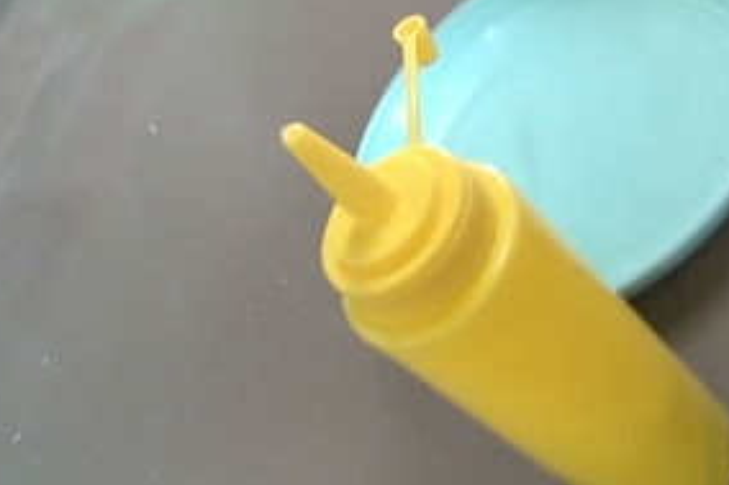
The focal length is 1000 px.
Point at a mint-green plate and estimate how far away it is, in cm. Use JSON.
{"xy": [614, 73], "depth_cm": 42.2}
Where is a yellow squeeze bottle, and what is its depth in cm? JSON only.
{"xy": [450, 273], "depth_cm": 20.1}
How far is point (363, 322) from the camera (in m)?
0.213
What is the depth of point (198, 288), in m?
0.506
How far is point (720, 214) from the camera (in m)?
0.329
